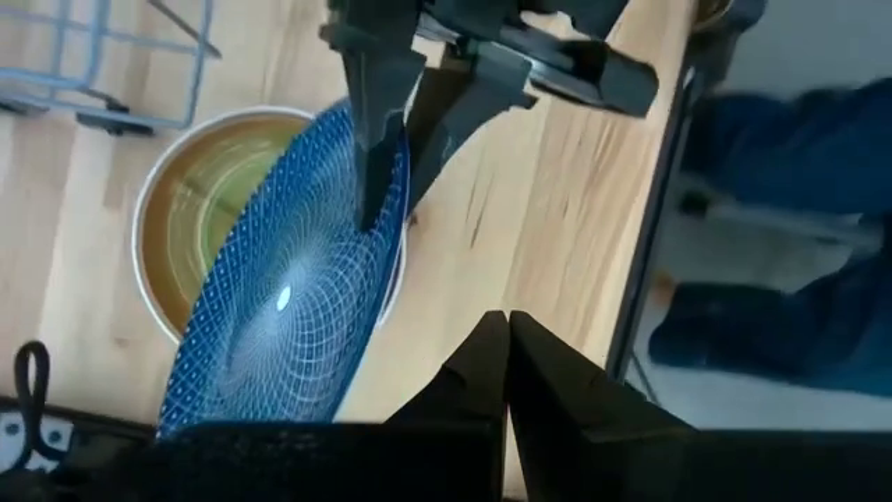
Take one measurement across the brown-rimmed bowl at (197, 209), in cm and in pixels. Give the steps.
True size ~ 15.4 cm
Edge pixels: (142, 295), (252, 108)
Size in pixels = sqrt((252 - 142)**2 + (295 - 108)**2) = 217 px
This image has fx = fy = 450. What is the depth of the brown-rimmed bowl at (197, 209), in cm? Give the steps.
Depth = focal length * true size / size in pixels = 450 * 15.4 / 217 = 31.9 cm
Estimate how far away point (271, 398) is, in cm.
17.3
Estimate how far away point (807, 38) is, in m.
0.83
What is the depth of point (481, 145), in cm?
35.9
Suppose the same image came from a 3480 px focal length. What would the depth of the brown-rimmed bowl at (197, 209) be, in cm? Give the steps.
Depth = focal length * true size / size in pixels = 3480 * 15.4 / 217 = 247.0 cm
